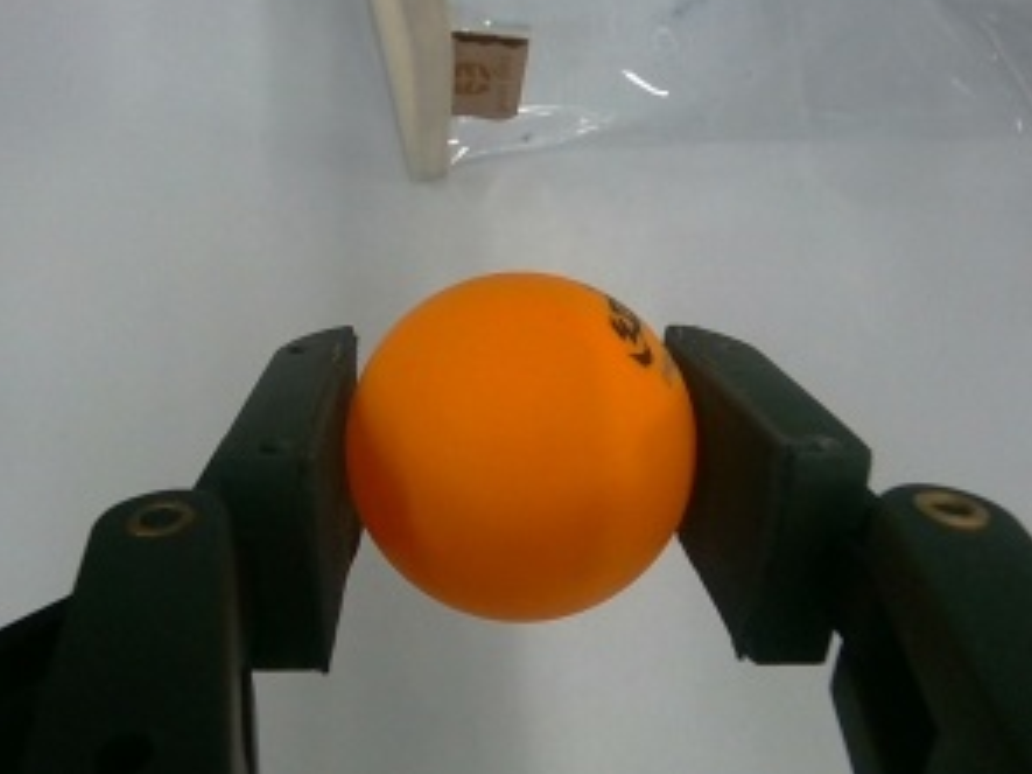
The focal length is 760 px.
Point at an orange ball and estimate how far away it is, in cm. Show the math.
Position in the image: (522, 422)
Opposite edges: (348, 446), (694, 446)
Size in pixels = 694 - 348 = 346 px
Real size ≈ 4.0 cm
Depth = focal length · real size / size in pixels = 760 · 4.0 / 346 = 8.8 cm
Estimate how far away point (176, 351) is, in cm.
22.4
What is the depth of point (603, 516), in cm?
8.1
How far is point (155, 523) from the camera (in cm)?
7.3
